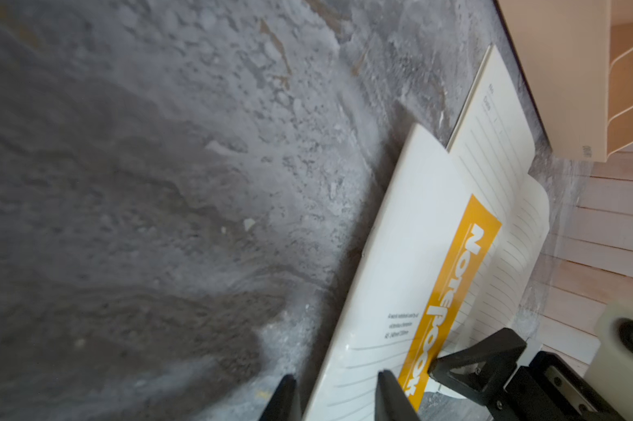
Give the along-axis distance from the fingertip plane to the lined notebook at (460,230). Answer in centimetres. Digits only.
9.6
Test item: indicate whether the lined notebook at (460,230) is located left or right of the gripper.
right
